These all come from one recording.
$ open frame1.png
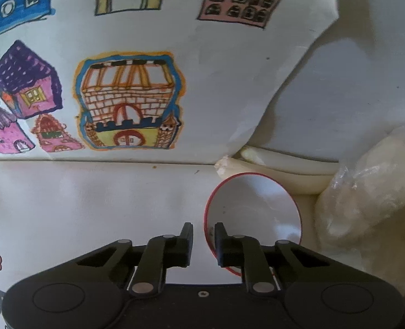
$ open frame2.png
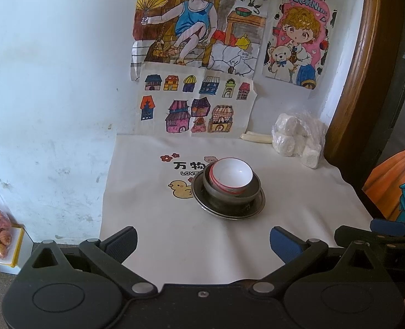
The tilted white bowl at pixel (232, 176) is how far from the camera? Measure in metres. 0.444 m.
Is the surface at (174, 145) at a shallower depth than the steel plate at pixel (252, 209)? No.
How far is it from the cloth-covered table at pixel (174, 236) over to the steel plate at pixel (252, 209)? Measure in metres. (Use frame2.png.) 0.175 m.
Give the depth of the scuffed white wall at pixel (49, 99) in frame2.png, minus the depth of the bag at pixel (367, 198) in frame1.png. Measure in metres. 0.359 m.
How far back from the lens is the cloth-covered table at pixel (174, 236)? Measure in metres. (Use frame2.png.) 0.375 m.
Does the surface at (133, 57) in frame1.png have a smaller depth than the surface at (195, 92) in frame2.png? Yes.
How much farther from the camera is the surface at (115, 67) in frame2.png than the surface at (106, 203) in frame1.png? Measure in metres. 0.328 m.
